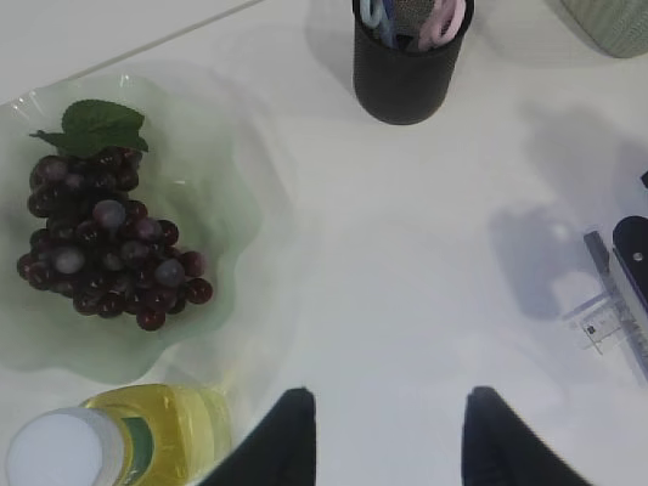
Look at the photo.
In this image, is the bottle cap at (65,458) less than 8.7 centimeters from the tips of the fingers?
no

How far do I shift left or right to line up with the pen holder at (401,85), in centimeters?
right 1.1 centimeters

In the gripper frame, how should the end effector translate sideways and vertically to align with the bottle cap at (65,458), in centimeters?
left 12.8 centimeters and down 8.2 centimeters

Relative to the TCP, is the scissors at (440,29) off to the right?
yes

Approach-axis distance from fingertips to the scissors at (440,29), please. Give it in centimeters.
33.5 centimeters

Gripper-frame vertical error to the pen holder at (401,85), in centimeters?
up 4.2 centimeters

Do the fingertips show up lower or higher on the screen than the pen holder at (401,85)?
lower

